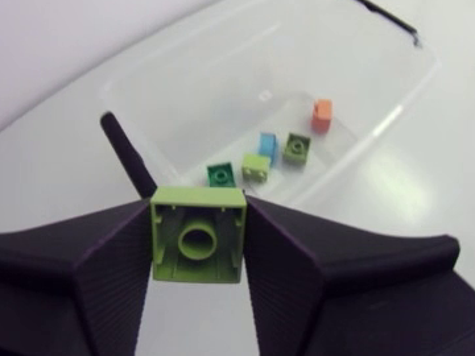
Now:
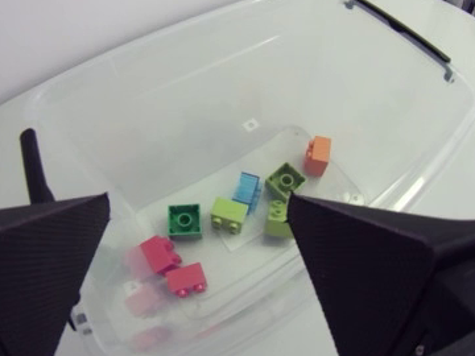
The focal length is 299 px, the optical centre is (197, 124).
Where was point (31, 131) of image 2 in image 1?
[109, 113]
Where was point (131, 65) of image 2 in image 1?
[174, 57]
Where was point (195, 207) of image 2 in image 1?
[228, 165]
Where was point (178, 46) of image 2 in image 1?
[207, 40]
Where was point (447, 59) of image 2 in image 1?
[414, 31]
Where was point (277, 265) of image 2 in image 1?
[298, 205]
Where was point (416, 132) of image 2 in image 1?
[395, 89]
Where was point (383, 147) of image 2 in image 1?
[372, 103]
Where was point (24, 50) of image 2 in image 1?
[57, 53]
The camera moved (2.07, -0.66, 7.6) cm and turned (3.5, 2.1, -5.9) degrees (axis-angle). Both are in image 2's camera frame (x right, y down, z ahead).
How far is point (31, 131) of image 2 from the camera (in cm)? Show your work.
Match in image 1: (109, 113)
Lens distortion: too large to triangulate
Depth by eye ≈ 15.2 cm
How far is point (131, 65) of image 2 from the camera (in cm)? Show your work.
Match in image 1: (174, 57)
Lens distortion: small
Corrected for the turn = (174, 57) rotated by (-3.5, -2.1, 5.9) degrees = (169, 73)
Shift in x = 169 - 131 = 38 px
Pixels from centre = 169 - 197 = -28 px
Depth = (focal length · move right - pixels from centre · move ahead) / shift = (299 · 2.07 - (-28) · 7.6) / 38 = (618.93 - (-212.8)) / 38 = 831.73 / 38 = 21.9 cm
